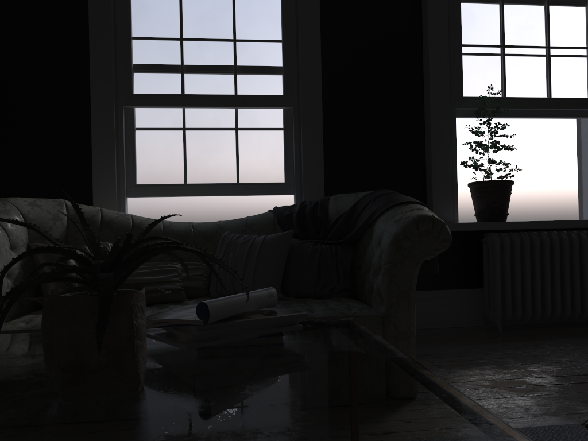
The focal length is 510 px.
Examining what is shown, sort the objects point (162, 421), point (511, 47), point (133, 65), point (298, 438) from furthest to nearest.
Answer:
1. point (511, 47)
2. point (133, 65)
3. point (162, 421)
4. point (298, 438)

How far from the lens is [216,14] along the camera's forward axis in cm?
417

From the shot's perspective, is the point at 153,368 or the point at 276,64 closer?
the point at 153,368

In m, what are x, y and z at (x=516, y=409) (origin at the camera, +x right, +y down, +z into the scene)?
(1.05, 0.85, 2.41)

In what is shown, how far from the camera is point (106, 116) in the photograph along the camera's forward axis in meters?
4.00

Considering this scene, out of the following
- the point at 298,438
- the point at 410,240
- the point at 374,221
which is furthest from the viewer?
the point at 374,221

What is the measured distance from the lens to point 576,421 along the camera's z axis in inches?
88.5

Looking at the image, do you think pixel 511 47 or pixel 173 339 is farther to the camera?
pixel 511 47

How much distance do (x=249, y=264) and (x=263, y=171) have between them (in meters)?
1.27

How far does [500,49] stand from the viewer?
176 inches

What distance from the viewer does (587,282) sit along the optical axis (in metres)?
4.23

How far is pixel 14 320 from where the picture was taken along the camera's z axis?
2658 mm

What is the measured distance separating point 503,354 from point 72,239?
2997mm

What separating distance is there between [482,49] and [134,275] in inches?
137

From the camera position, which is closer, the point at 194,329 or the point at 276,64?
the point at 194,329

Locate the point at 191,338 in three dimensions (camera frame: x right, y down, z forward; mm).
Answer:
(-245, 258, 1219)

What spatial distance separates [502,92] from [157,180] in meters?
2.93

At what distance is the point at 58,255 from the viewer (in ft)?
10.0

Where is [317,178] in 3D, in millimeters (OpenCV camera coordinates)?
(192, -433, 4203)

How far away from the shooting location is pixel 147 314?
8.87ft

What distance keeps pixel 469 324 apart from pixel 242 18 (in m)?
3.25

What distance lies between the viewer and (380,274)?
9.43ft

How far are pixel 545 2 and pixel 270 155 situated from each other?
282 cm
